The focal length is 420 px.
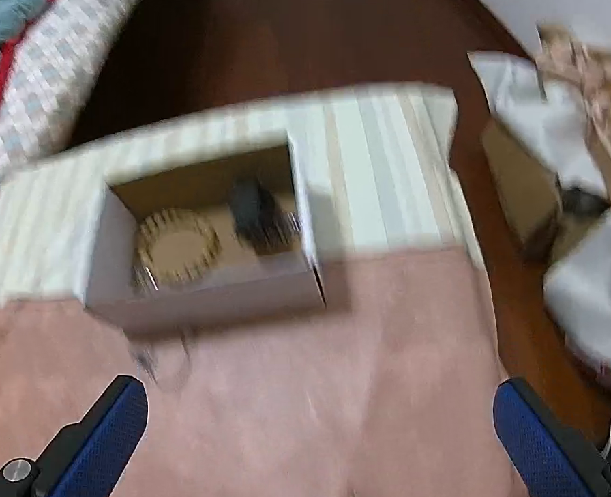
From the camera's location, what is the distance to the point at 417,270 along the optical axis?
321 mm

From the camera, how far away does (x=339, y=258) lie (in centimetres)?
33.8

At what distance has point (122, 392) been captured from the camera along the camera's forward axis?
0.299ft

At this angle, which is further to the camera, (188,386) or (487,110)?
(487,110)

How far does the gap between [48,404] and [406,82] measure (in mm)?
1126

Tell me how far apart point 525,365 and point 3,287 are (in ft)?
2.624

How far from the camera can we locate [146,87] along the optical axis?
51.11 inches

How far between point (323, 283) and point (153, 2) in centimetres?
203.7

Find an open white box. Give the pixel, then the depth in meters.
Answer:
(200, 305), 0.300 meters

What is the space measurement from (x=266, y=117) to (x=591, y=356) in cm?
59.4

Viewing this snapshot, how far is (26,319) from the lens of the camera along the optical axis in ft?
1.176

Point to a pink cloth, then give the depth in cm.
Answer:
(254, 410), 28.6 cm

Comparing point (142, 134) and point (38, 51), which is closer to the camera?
point (142, 134)

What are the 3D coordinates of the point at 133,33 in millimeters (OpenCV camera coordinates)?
(-766, -953, 1575)

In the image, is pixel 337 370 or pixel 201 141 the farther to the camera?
pixel 201 141

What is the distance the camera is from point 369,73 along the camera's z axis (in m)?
1.145

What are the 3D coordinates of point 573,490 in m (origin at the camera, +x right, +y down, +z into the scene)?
(0.052, 0.047, 0.059)

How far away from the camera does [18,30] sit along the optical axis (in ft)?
2.163

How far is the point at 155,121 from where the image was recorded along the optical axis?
119.0cm

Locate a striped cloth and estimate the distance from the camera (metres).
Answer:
(378,164), 0.383 metres
